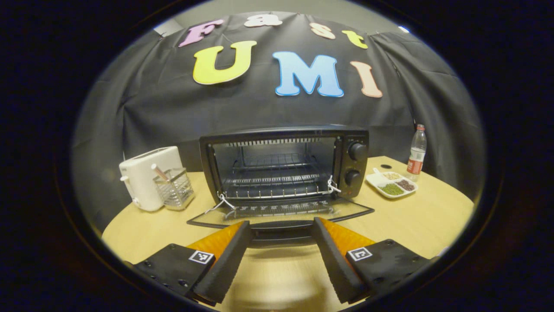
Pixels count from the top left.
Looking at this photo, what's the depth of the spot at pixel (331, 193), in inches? Around 12 inches.
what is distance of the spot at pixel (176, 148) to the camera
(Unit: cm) Around 42 centimeters.
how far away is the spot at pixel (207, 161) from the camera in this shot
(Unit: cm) Around 27 centimeters.
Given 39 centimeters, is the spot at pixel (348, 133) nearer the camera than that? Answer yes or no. Yes.
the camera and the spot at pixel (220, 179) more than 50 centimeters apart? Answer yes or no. No.
